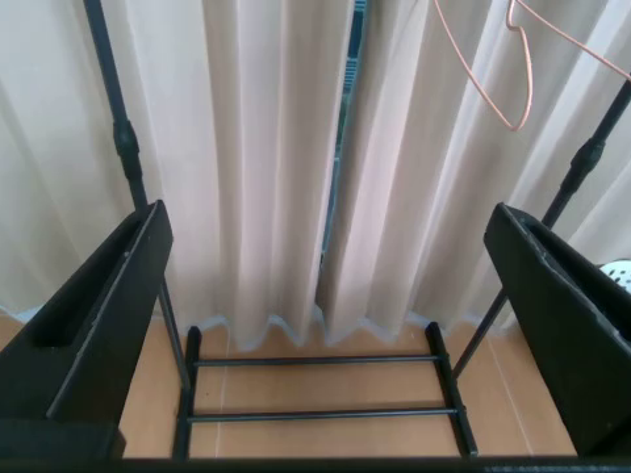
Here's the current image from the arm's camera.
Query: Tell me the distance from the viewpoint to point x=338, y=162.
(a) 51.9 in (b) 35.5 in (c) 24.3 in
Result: (b) 35.5 in
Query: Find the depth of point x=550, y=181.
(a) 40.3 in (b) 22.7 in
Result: (a) 40.3 in
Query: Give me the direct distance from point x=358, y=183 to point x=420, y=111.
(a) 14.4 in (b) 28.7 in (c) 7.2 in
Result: (c) 7.2 in
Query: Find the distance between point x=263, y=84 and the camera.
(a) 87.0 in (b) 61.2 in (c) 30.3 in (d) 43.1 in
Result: (c) 30.3 in
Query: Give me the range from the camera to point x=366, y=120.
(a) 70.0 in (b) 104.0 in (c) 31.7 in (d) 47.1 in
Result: (c) 31.7 in
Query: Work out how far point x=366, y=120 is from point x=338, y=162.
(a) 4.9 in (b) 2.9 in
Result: (a) 4.9 in
